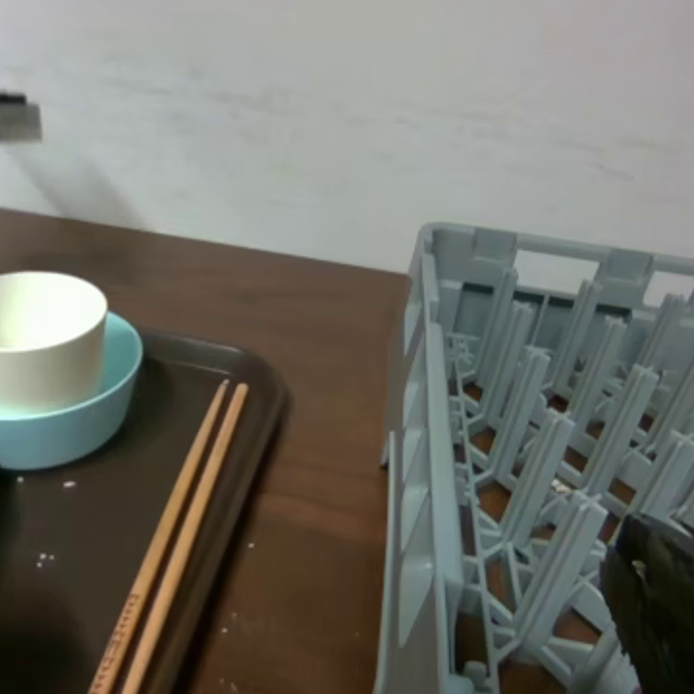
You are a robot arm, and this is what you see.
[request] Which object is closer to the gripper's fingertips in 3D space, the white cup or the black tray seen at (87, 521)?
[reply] the black tray
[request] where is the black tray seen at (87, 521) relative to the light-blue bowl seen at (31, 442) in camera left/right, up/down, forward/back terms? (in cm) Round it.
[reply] 3 cm to the right, 4 cm down, 0 cm forward
